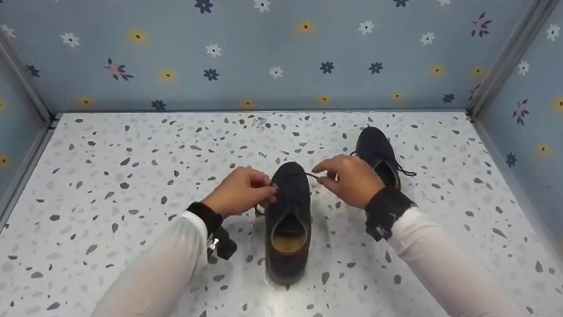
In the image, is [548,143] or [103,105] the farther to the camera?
[103,105]

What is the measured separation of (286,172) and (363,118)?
1.023 feet

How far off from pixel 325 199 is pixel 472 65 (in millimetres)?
561

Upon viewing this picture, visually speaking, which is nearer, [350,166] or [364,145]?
[350,166]

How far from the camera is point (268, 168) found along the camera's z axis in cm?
81.6

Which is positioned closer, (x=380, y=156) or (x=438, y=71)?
(x=380, y=156)

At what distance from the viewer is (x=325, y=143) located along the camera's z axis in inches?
34.05

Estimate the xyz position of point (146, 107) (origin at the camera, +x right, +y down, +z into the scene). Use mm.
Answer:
(-363, -138, 925)

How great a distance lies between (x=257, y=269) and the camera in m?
0.659

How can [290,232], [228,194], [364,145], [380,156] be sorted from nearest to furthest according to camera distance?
[228,194], [290,232], [380,156], [364,145]

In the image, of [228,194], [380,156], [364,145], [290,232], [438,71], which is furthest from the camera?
[438,71]

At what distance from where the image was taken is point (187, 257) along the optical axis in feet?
1.628

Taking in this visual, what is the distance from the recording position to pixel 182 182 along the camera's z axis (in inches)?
30.59

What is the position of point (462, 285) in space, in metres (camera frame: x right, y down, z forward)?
(0.237, 0.165, 0.443)

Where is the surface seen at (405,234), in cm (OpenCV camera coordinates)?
(18.7, 11.5, 51.1)

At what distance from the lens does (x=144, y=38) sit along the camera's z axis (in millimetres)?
770

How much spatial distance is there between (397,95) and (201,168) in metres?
0.576

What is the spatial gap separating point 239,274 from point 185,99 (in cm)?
48.9

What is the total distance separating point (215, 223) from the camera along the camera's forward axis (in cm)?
55.3

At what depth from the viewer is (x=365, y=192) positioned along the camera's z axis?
561 millimetres

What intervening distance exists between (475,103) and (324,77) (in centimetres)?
47.5

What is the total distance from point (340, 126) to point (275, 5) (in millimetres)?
352

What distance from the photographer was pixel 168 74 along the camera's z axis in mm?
846
